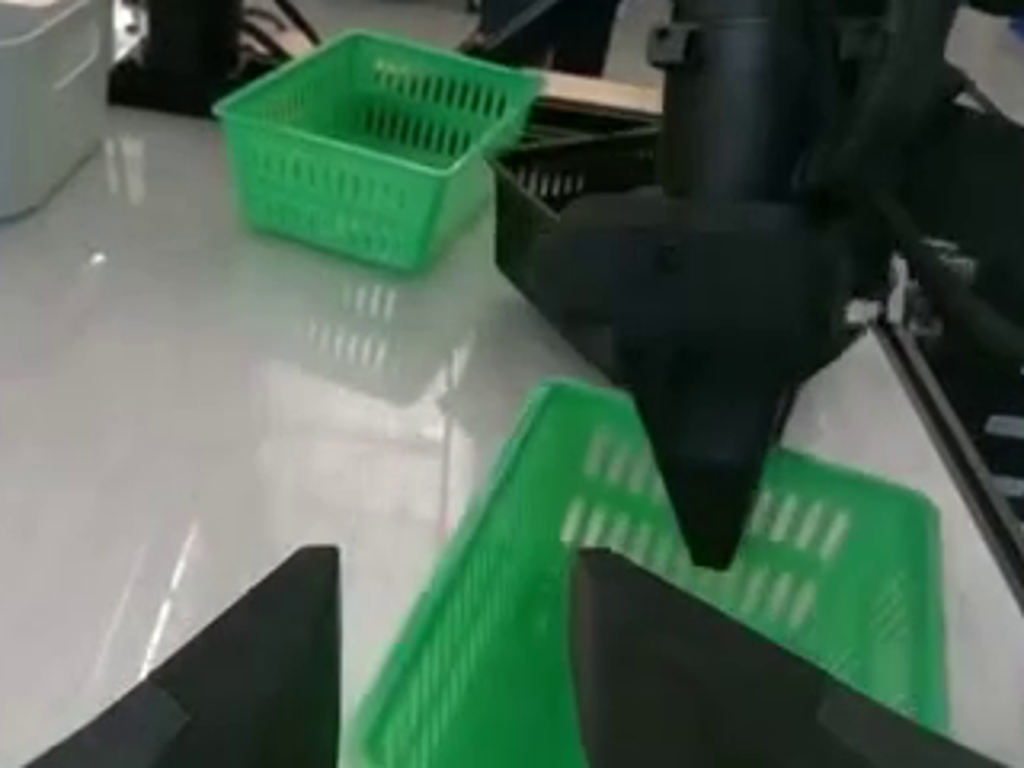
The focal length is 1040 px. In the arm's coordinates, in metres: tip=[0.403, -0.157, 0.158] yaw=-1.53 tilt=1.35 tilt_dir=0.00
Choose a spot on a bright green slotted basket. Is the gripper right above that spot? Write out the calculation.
Bright green slotted basket: at (504, 699)
Spot straight below the gripper: below the image
Error right in the image ≈ 0.053 m
Error up in the image ≈ 0.112 m
Image right, in the arm's axes = (cos(yaw), sin(yaw)) = (cos(-1.53), sin(-1.53)) = (0.041, -0.999)
Image up, in the arm's axes = (-sin(yaw), cos(yaw)) = (0.999, 0.041)
Move = error right · image right + error up · image up = 0.053 · (0.041, -0.999) + 0.112 · (0.999, 0.041) = (0.114, -0.048) m
Goal = tip + move = (0.403, -0.157) + (0.114, -0.048) = (0.517, -0.205) m
Length of the move = √(0.114² + (-0.048)²) = 0.124 m
Lined up (within 0.02 m)? 0.124 ≥ 0.02, so no
